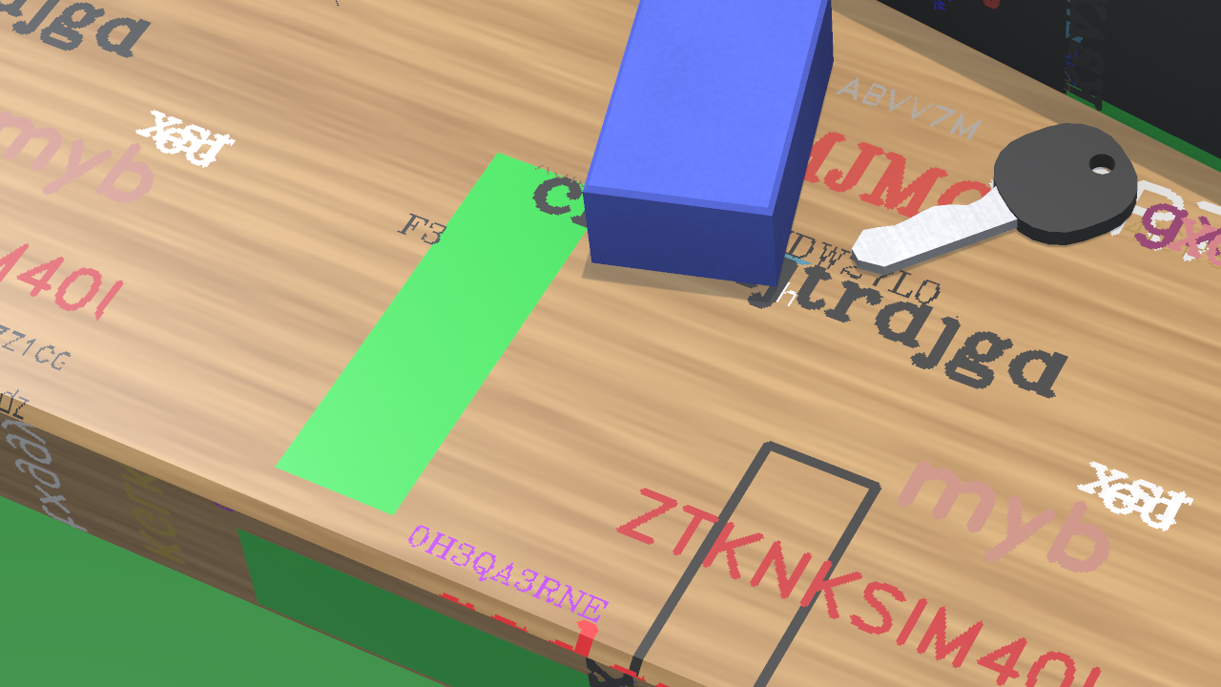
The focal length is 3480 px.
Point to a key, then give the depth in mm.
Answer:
(1022, 198), 526 mm

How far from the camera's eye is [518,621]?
1.614 ft

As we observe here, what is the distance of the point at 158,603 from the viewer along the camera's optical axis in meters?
1.35

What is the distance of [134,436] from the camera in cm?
51.6

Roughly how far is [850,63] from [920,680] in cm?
11.5

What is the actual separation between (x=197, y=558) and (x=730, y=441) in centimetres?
8.5

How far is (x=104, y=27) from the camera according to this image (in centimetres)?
56.7

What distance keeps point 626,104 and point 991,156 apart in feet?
0.19

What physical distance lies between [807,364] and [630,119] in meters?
0.05

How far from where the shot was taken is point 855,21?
21.86 inches

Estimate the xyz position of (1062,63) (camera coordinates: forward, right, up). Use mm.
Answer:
(536, 70, 43)

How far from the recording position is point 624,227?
20.45 inches

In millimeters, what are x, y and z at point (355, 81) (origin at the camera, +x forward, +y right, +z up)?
(556, -41, 42)

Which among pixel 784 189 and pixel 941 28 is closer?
pixel 784 189

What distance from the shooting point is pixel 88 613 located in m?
1.35

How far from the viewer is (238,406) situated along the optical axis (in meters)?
0.52

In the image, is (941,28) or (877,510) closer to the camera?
(877,510)
